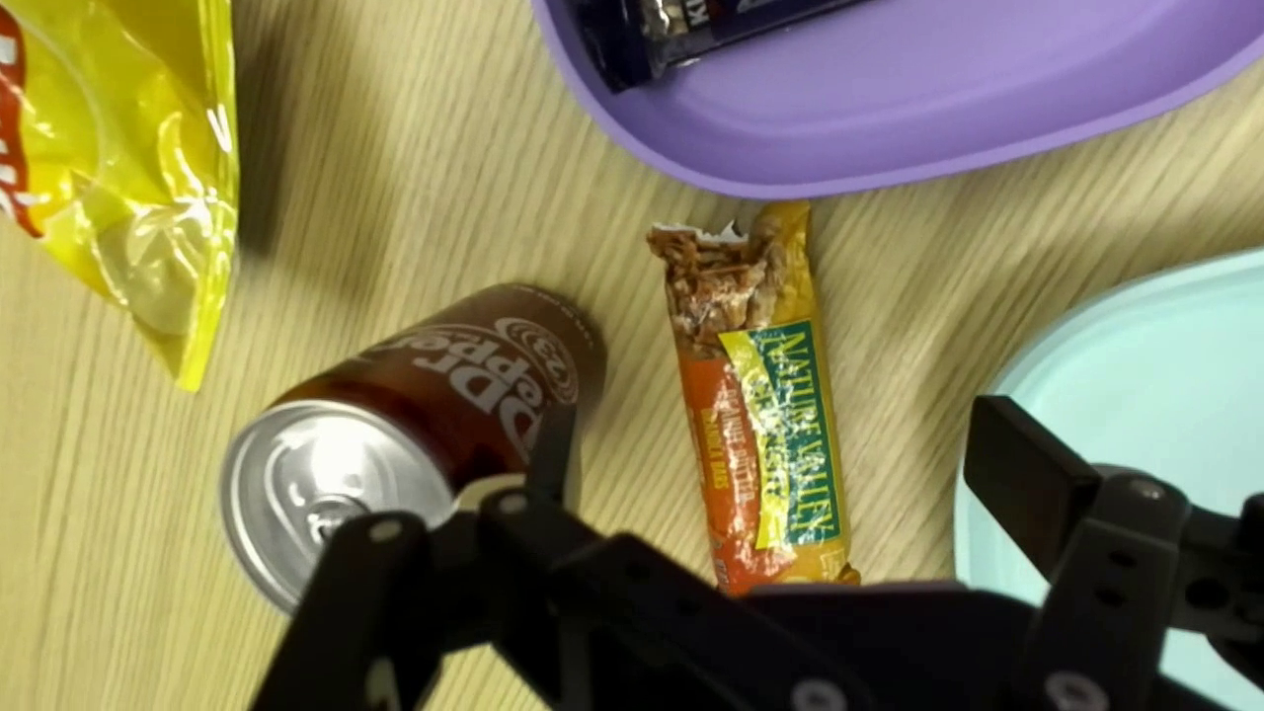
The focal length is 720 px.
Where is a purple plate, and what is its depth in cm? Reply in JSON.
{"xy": [838, 128], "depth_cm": 19.5}
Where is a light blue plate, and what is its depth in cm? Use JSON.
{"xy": [1135, 337], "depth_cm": 19.6}
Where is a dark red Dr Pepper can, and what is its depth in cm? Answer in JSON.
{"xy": [474, 386], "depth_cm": 15.9}
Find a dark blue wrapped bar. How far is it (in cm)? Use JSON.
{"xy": [681, 36], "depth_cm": 18.3}
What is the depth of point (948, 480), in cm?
22.0
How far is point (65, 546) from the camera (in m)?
0.306
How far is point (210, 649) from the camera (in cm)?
30.5
